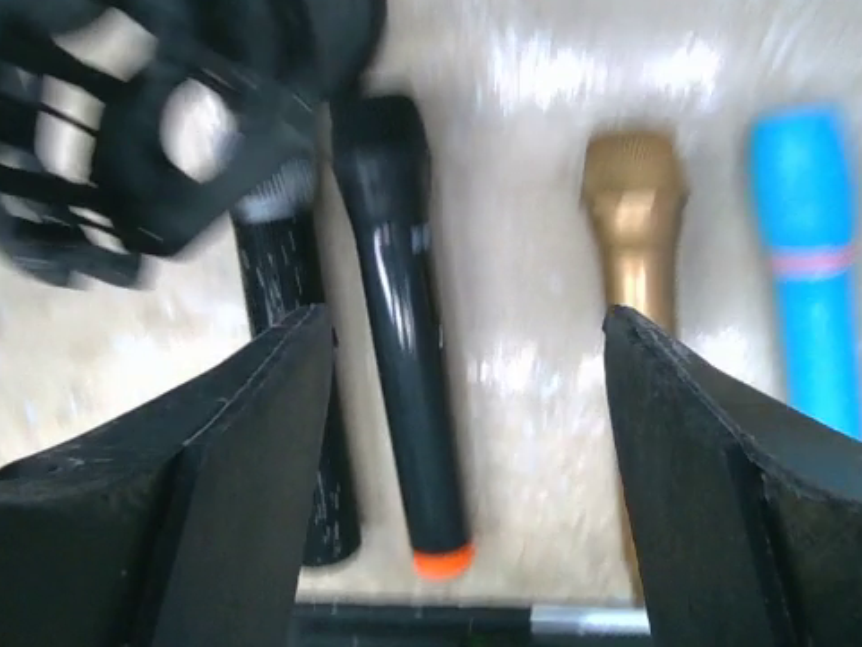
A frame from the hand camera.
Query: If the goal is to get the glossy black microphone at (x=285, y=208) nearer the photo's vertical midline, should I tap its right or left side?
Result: left
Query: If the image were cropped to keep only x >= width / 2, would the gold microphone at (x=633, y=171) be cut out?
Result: no
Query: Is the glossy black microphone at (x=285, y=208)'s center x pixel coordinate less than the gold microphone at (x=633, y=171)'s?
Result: yes
